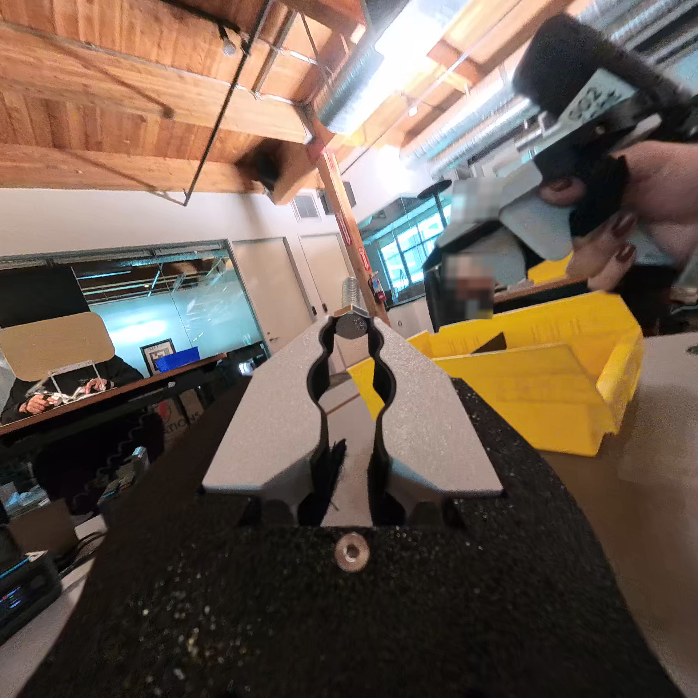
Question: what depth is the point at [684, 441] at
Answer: 9.0in from the camera.

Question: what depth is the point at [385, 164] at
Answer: 186.7in from the camera.

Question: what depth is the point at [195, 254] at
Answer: 154.1in from the camera.

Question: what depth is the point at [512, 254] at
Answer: 8.7in from the camera.

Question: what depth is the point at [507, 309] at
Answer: 66.7in from the camera.

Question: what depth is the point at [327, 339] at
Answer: 5.0in from the camera.

